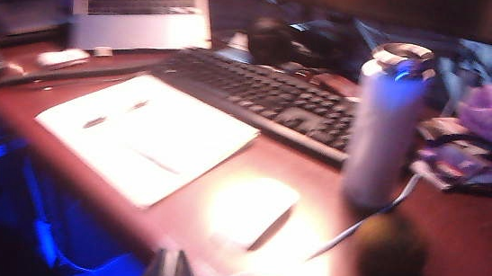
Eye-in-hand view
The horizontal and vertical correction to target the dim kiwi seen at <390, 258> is 7 in right and 10 in down.
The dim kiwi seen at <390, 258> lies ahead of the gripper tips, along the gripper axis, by 8 in.
